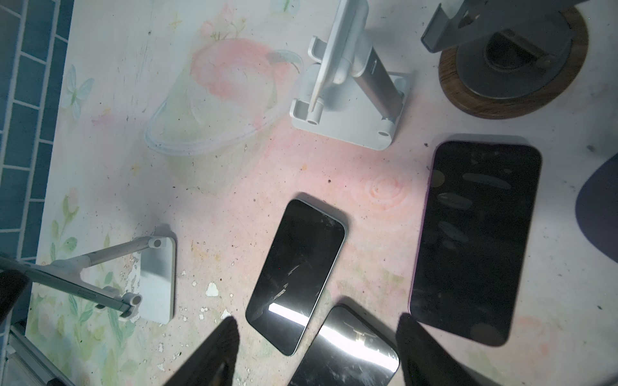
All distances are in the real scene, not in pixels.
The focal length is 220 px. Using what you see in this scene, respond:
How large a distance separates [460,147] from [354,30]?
12.2 centimetres

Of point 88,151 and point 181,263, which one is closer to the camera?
point 181,263

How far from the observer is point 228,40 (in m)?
0.29

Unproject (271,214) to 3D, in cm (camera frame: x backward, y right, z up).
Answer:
(-25.4, -5.0, -1.3)

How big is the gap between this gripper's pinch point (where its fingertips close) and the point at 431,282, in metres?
0.13

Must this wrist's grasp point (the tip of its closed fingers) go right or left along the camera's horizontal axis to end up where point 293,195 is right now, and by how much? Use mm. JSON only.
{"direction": "left", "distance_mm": 23}

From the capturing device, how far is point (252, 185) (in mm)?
266

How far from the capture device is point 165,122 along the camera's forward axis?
0.33m

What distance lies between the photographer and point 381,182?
21.1 cm

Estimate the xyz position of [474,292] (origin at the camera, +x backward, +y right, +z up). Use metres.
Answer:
(-0.172, 0.126, -0.066)

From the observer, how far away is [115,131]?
0.38 metres

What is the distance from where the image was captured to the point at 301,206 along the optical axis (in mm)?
230

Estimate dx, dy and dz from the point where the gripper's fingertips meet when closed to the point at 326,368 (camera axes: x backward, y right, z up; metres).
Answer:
(-0.118, 0.013, -0.101)

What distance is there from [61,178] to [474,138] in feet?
2.27

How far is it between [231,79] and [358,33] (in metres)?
0.22

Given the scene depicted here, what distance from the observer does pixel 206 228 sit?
28.9 cm

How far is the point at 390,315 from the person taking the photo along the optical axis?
0.20 metres

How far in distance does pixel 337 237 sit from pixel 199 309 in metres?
0.21

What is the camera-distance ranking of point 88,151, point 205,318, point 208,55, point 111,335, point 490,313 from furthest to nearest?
1. point 88,151
2. point 111,335
3. point 208,55
4. point 205,318
5. point 490,313

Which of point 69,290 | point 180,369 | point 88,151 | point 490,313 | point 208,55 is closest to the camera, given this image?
point 180,369

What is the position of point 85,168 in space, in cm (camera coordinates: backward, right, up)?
(-40.7, -42.9, 5.9)

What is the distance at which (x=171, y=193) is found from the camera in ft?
1.04

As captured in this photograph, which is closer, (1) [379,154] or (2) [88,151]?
(1) [379,154]

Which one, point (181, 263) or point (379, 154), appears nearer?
point (379, 154)

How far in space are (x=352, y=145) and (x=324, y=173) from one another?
0.132ft

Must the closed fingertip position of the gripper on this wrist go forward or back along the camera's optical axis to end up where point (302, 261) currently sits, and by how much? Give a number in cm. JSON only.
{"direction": "forward", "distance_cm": 13.3}

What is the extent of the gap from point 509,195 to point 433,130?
7.6 cm
